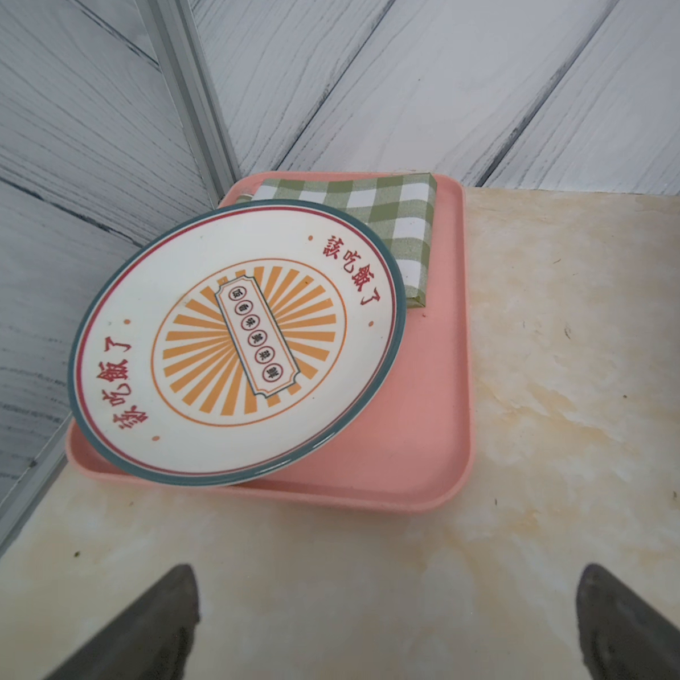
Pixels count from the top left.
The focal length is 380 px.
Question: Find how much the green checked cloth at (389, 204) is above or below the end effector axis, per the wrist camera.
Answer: 0.049 meters up

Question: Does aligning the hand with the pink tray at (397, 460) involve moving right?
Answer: Yes

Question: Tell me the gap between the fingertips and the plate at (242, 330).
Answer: 0.185 meters

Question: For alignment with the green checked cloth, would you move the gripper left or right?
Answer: Right

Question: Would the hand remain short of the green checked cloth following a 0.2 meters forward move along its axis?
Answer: Yes

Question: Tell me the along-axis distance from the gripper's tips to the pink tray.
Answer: 0.093 meters

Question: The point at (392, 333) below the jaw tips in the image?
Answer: No

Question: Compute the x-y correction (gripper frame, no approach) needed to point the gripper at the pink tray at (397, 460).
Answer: 0.013 meters right, then 0.048 meters down

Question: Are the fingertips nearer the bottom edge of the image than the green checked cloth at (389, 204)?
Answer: Yes

